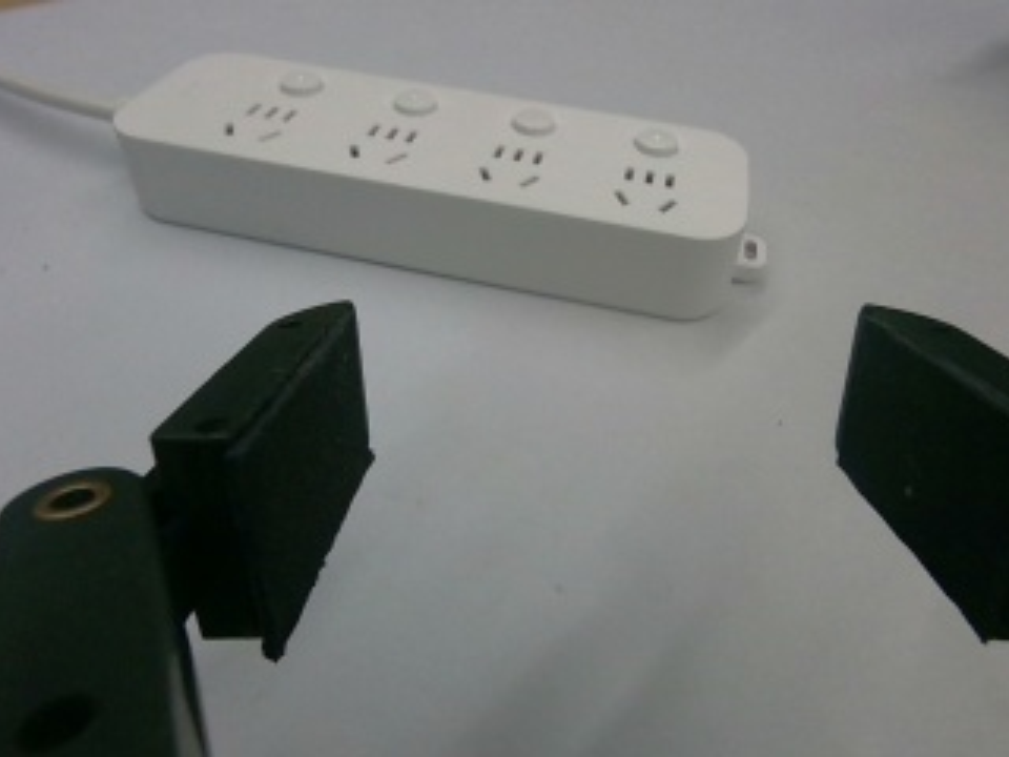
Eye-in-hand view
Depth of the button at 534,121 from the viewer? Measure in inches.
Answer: 9.1 in
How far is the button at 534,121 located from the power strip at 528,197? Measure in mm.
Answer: 44 mm
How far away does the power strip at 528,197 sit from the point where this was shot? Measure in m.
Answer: 0.201 m
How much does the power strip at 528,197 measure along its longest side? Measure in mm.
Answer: 201 mm
